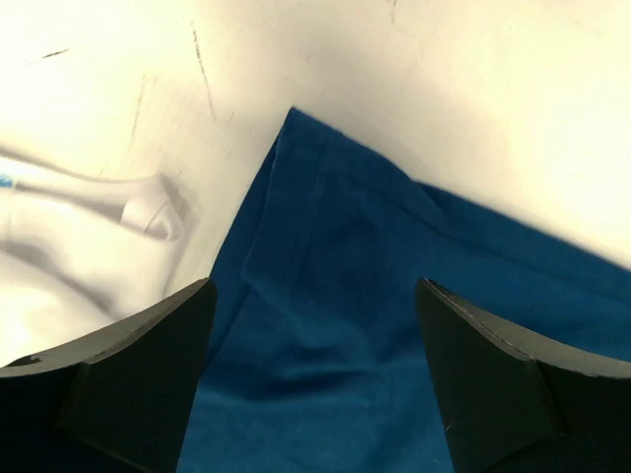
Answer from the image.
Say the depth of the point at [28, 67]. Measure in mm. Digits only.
193
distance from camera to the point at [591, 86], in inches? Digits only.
7
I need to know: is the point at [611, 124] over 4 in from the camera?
Yes
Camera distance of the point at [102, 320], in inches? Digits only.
8
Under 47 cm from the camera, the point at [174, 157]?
Yes
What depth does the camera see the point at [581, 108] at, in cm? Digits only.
17
